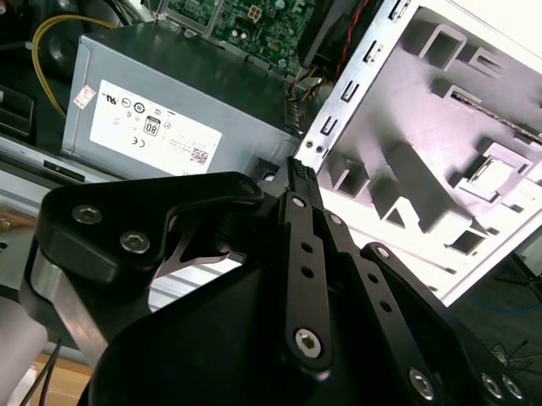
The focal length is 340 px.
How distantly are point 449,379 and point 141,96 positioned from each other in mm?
203

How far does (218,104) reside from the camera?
0.668 feet

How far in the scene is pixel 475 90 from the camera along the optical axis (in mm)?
338

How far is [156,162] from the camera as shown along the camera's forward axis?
22.5cm

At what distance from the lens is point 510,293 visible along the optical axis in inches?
64.68

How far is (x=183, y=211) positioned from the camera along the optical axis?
9.3 centimetres

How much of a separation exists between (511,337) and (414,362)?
2308 millimetres

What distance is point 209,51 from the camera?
0.951 feet

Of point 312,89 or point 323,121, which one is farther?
point 312,89

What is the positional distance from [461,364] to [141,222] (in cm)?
8.5

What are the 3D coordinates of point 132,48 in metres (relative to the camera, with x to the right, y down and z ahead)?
(-0.086, -0.095, 0.206)

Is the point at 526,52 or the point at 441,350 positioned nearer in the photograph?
the point at 441,350

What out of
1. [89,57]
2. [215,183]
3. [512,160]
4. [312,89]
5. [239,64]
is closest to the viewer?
[215,183]

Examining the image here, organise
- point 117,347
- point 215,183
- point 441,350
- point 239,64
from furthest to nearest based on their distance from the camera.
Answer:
1. point 239,64
2. point 215,183
3. point 441,350
4. point 117,347

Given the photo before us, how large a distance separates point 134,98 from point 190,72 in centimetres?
4.2

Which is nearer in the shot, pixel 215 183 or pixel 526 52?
pixel 215 183

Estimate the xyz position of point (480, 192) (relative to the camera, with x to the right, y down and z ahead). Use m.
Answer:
(0.248, -0.010, 0.391)

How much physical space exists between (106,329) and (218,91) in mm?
176

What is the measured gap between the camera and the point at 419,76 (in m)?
0.334

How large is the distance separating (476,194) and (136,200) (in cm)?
41.3

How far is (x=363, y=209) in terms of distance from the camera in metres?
0.428

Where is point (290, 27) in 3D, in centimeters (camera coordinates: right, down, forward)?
(1.8, -15.9, 30.5)

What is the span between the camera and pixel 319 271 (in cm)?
8.6
